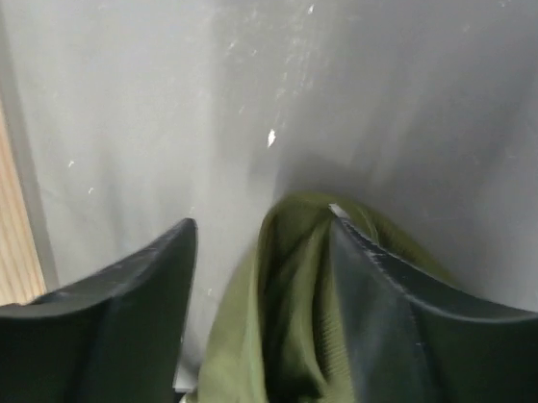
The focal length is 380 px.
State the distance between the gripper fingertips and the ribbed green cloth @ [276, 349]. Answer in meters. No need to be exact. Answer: 0.06 meters.
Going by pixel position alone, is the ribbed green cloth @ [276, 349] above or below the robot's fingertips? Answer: Below.
